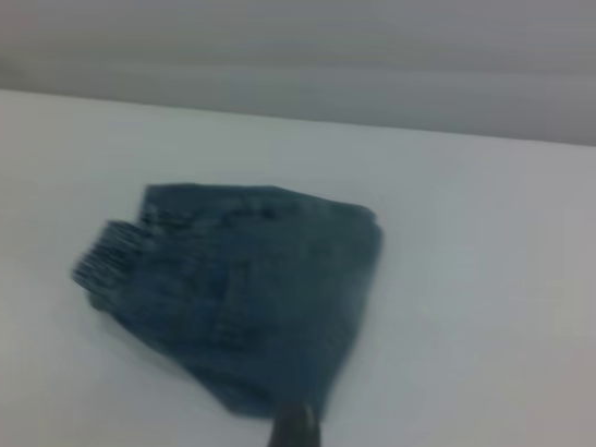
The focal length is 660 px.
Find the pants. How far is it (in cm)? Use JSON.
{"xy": [247, 296], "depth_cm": 62.8}
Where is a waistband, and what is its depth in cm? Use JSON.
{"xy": [107, 263], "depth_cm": 65.1}
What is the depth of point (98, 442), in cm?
61.3
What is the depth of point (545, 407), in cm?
57.2
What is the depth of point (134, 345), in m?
0.67
